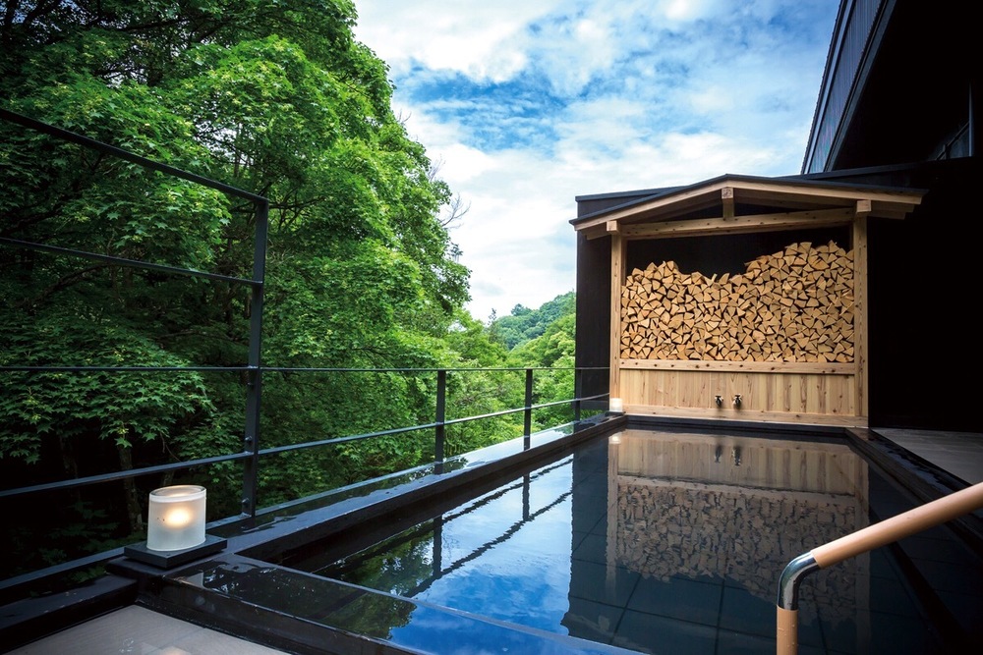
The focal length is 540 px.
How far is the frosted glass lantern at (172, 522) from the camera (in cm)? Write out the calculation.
Endpoints: (176, 485), (176, 551)
Physical size ~ 17.6 cm
Size in pixels = 551 - 485 = 66 px
Distance = focal length * physical size / size in pixels = 540 * 17.6 / 66 = 144.0 cm
